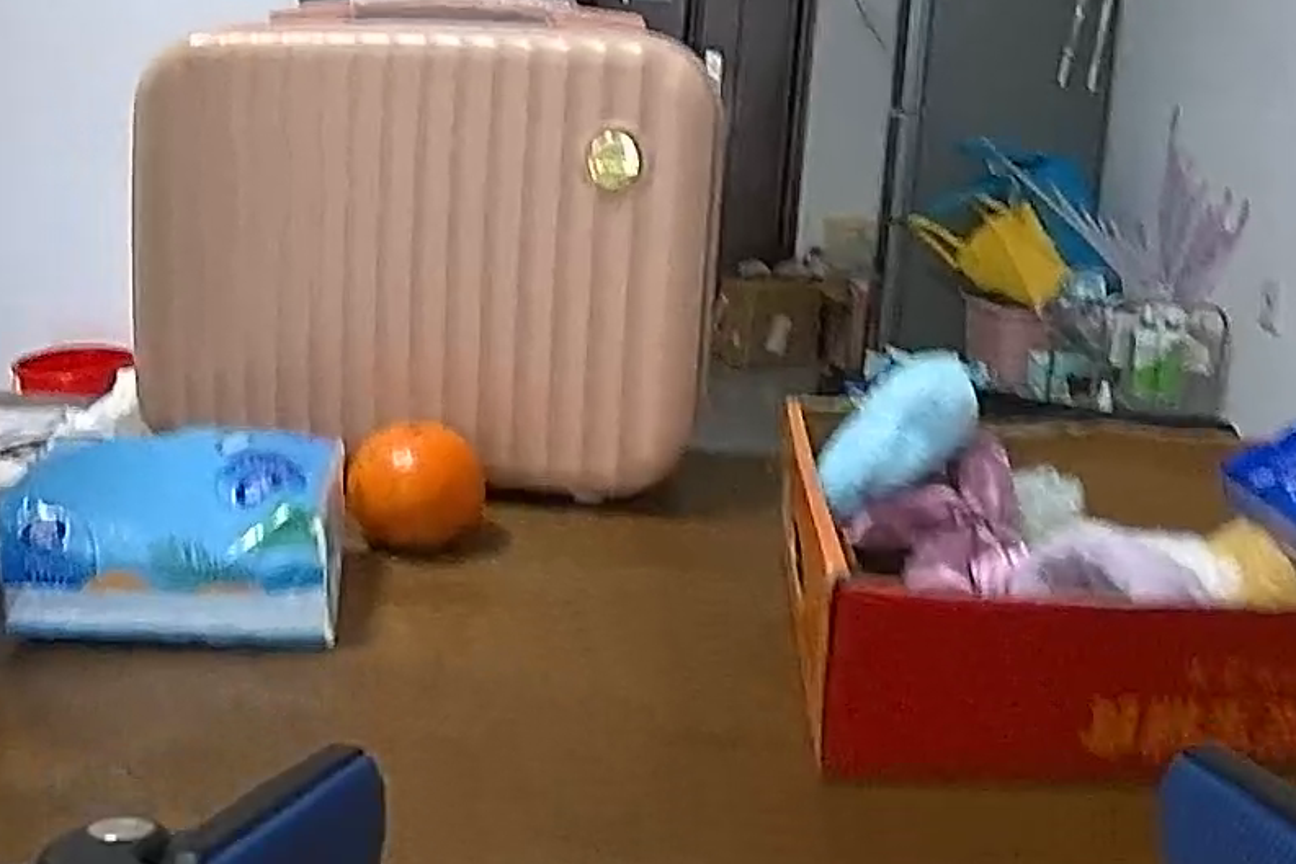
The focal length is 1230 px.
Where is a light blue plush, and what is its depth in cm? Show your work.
Position in the image: (899, 422)
Edge pixels: (856, 396), (938, 481)
Span in pixels = √((938 - 856)² + (481 - 396)²) = 118 px
True span ≈ 4.9 cm
Depth = focal length × true span / span in pixels = 1230 × 4.9 / 118 = 51.1 cm
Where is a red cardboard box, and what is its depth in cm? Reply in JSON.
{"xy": [1193, 698], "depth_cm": 38.6}
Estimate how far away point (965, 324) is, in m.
3.15
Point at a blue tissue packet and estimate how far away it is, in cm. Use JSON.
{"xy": [174, 531], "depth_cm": 41.5}
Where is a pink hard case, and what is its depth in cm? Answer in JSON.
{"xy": [420, 232], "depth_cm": 57.2}
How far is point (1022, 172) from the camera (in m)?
2.73
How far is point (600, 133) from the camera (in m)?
0.56
